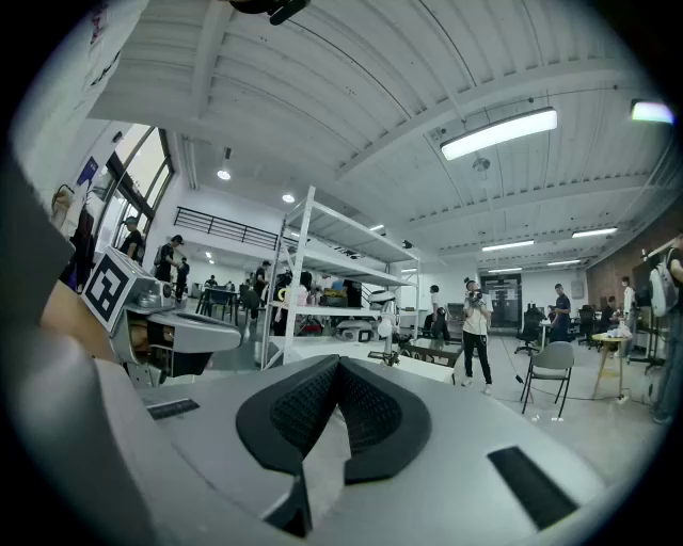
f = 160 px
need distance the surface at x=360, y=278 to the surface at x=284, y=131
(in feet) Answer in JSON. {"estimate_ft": 6.7}
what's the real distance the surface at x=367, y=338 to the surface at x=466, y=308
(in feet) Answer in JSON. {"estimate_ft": 4.8}
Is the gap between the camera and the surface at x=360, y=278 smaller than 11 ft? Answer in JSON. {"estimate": true}
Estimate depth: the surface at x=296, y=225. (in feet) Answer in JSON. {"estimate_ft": 5.5}
